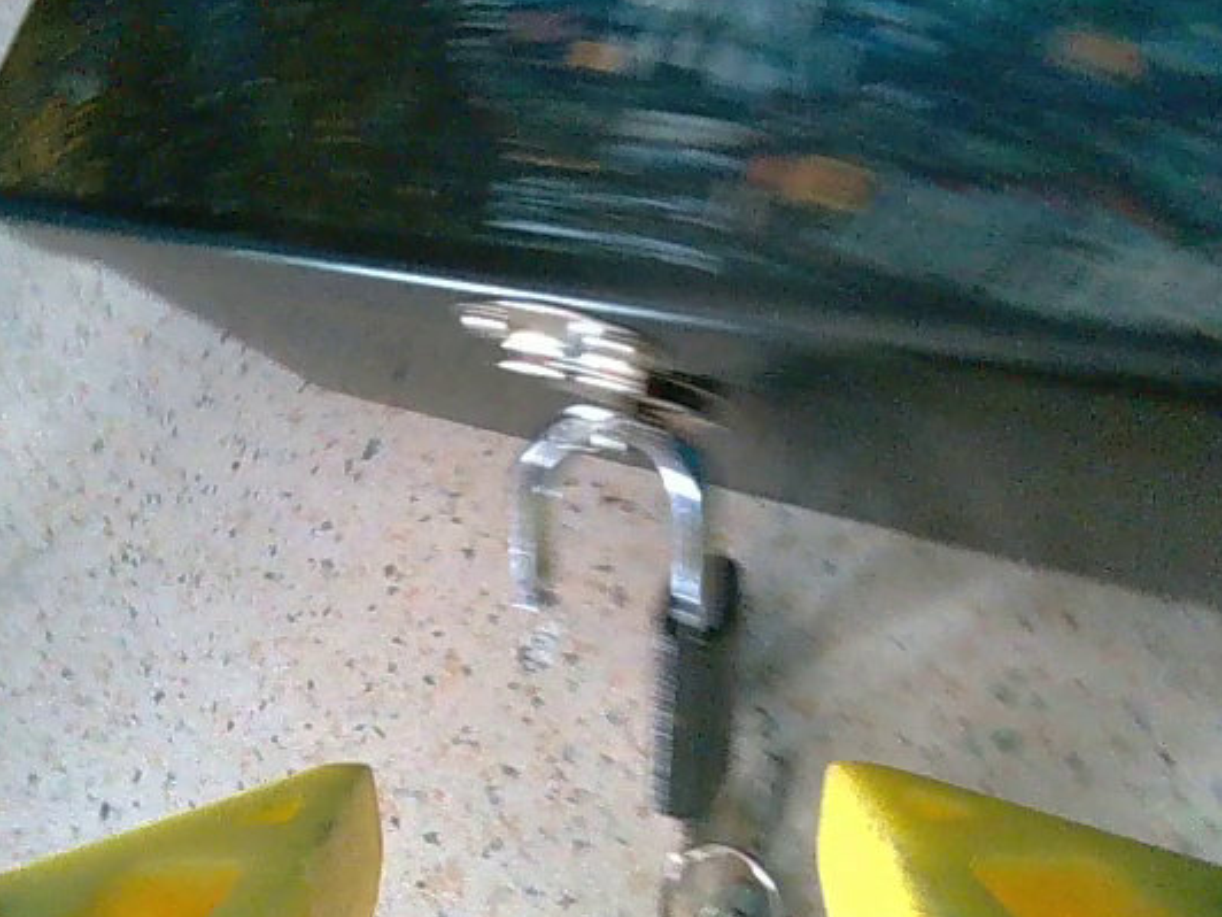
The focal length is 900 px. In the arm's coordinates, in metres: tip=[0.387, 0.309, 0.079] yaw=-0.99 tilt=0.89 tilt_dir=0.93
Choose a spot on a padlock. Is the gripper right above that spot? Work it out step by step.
Padlock: at (690, 709)
Going straight down, the gripper lands at: (714, 810)
Offset right in the image ≈ 0.000 m
Offset up in the image ≈ 0.013 m
Image right, in the arm's axes = (cos(yaw), sin(yaw)) = (cos(-0.99), sin(-0.99)) = (0.549, -0.836)
Image up, in the arm's axes = (-sin(yaw), cos(yaw)) = (0.836, 0.549)
Move = offset right · image right + offset up · image up = 0.000 · (0.549, -0.836) + 0.013 · (0.836, 0.549) = (0.011, 0.007) m
New position = tip + move = (0.387, 0.309) + (0.011, 0.007) = (0.398, 0.316) m
Length of the move = √(0.011² + 0.007²) = 0.013 m
Lined up (within 0.02 m)? 0.013 < 0.02, so yes
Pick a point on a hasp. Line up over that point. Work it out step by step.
Hasp: at (570, 348)
Going straight down, the gripper lands at: (714, 810)
Offset right in the image ≈ 0.002 m
Offset up in the image ≈ 0.047 m
Image right, in the arm's axes = (cos(yaw), sin(yaw)) = (cos(-0.99), sin(-0.99)) = (0.549, -0.836)
Image up, in the arm's axes = (-sin(yaw), cos(yaw)) = (0.836, 0.549)
Move = offset right · image right + offset up · image up = 0.002 · (0.549, -0.836) + 0.047 · (0.836, 0.549) = (0.040, 0.024) m
New position = tip + move = (0.387, 0.309) + (0.040, 0.024) = (0.427, 0.333) m
Length of the move = √(0.040² + 0.024²) = 0.047 m
Already lined up (within 0.02 m)? 0.047 ≥ 0.02, so no
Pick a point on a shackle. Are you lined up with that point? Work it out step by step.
Shackle: at (692, 532)
Going straight down, the gripper lands at: (714, 810)
Offset right in the image ≈ 0.007 m, after correcting for the viewing angle (in raw pixels, the point is left of the landing spot)
Offset up in the image ≈ 0.034 m
Image right, in the arm's axes = (cos(yaw), sin(yaw)) = (cos(-0.99), sin(-0.99)) = (0.549, -0.836)
Image up, in the arm's axes = (-sin(yaw), cos(yaw)) = (0.836, 0.549)
Move = offset right · image right + offset up · image up = 0.007 · (0.549, -0.836) + 0.034 · (0.836, 0.549) = (0.032, 0.013) m
New position = tip + move = (0.387, 0.309) + (0.032, 0.013) = (0.419, 0.322) m
Length of the move = √(0.032² + 0.013²) = 0.035 m
Lined up (within 0.02 m)? 0.035 ≥ 0.02, so no
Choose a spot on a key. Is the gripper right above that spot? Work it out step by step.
Key: at (720, 908)
Going straight down, the gripper lands at: (714, 810)
Offset right in the image ≈ -0.006 m
Offset up in the image ≈ -0.015 m
Image right, in the arm's axes = (cos(yaw), sin(yaw)) = (cos(-0.99), sin(-0.99)) = (0.549, -0.836)
Image up, in the arm's axes = (-sin(yaw), cos(yaw)) = (0.836, 0.549)
Move = offset right · image right + offset up · image up = -0.006 · (0.549, -0.836) + (-0.015) · (0.836, 0.549) = (-0.016, -0.003) m
New position = tip + move = (0.387, 0.309) + (-0.016, -0.003) = (0.371, 0.306) m
Length of the move = √((-0.016)² + (-0.003)²) = 0.016 m
Lined up (within 0.02 m)? 0.016 < 0.02, so yes
